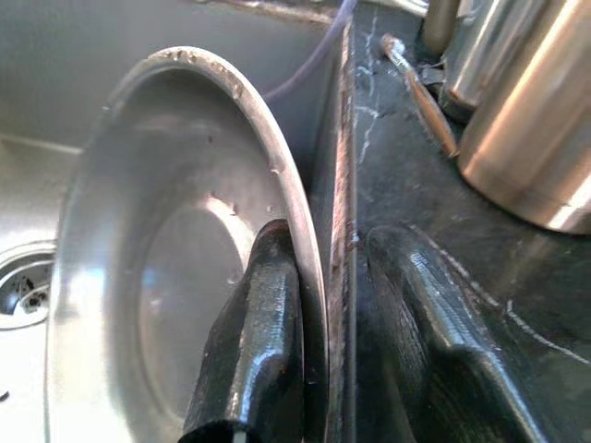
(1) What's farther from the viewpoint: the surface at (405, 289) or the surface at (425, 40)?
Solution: surface at (425, 40)
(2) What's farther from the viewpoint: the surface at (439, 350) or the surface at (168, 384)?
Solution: surface at (168, 384)
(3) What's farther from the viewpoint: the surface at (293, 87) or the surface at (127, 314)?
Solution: surface at (293, 87)
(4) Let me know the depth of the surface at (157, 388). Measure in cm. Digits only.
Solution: 18.0
